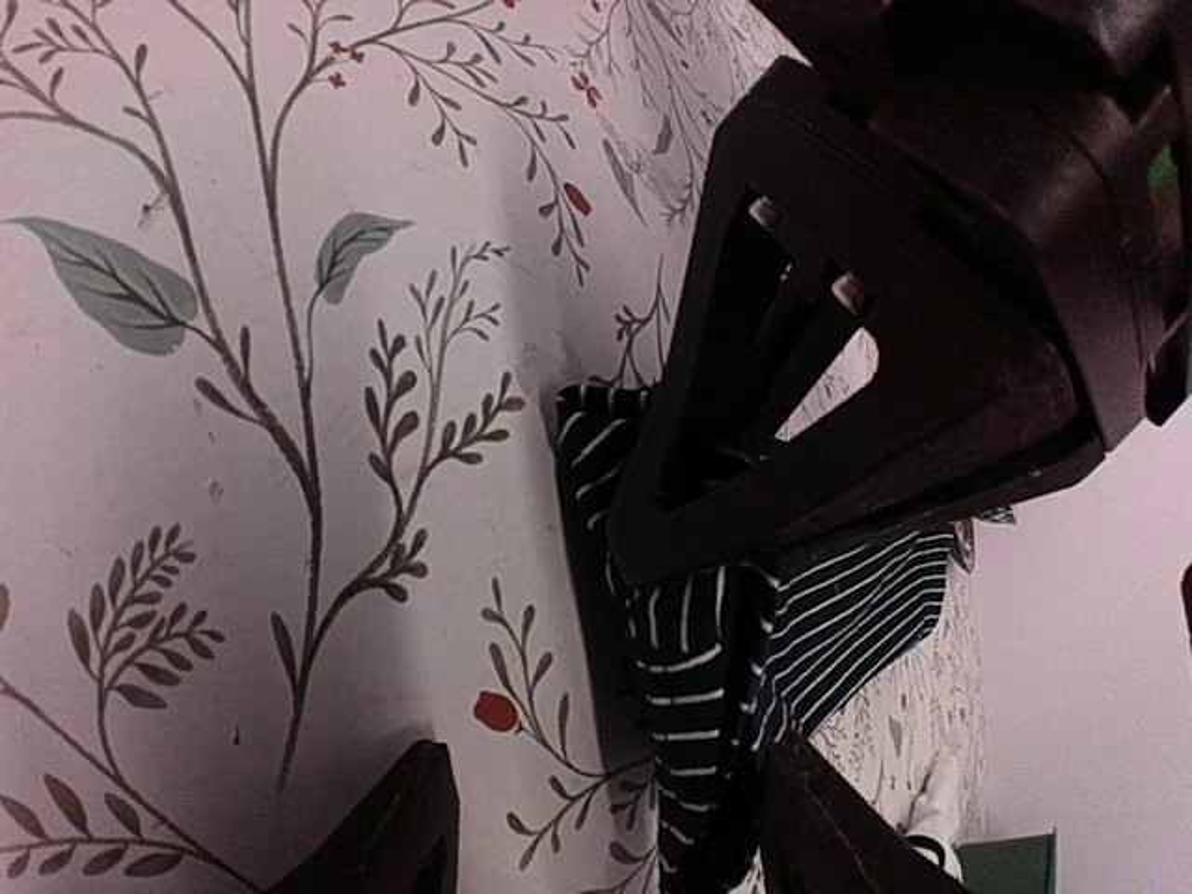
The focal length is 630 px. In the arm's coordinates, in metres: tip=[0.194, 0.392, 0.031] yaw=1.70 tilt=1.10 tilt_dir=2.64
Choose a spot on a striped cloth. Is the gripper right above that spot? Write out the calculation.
Striped cloth: at (747, 650)
Going straight down, the gripper lands at: (507, 754)
Gap right in the image ≈ 0.012 m
Gap up in the image ≈ 0.019 m
Image right, in the arm's axes = (cos(yaw), sin(yaw)) = (cos(1.70), sin(1.70)) = (-0.129, 0.992)
Image up, in the arm's axes = (-sin(yaw), cos(yaw)) = (-0.992, -0.129)
Move = gap right × image right + gap up × image up = 0.012 × (-0.129, 0.992) + 0.019 × (-0.992, -0.129) = (-0.020, 0.009) m
New position = tip + move = (0.194, 0.392) + (-0.020, 0.009) = (0.174, 0.401) m
Length of the move = √((-0.020)² + 0.009²) = 0.022 m
Lined up (within 0.02 m)? 0.022 ≥ 0.02, so no
